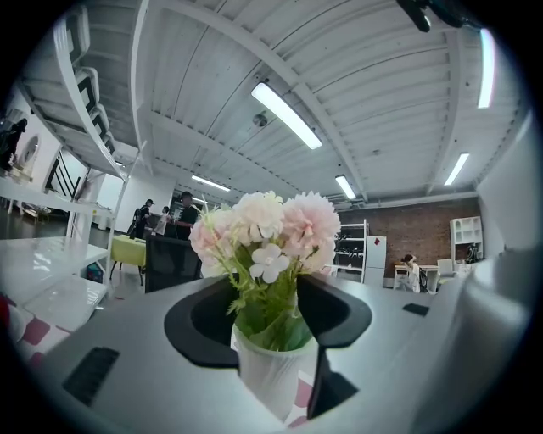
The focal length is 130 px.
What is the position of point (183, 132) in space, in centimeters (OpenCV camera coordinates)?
(-167.0, -154.7, 197.3)

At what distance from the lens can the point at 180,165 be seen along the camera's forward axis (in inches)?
134.63

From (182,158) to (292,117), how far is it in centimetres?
323.9

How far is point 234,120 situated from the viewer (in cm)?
186.0

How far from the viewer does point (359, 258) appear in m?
3.234

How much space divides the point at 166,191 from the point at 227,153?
3.150 m

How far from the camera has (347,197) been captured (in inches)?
154.22

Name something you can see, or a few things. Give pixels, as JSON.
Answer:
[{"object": "white vase", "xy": [269, 373]}]

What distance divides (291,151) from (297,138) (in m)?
0.372

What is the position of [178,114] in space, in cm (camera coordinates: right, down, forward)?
(-162.9, -174.4, 166.3)

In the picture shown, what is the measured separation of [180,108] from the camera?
5.012ft

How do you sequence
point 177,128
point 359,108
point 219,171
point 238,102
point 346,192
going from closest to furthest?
point 359,108 < point 238,102 < point 177,128 < point 346,192 < point 219,171

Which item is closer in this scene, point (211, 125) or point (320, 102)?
point (320, 102)

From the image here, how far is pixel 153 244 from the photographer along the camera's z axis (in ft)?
2.461

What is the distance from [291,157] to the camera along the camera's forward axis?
265.0 cm

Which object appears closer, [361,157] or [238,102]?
[238,102]

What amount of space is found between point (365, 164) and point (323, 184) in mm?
1360

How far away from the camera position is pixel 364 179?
2837 mm
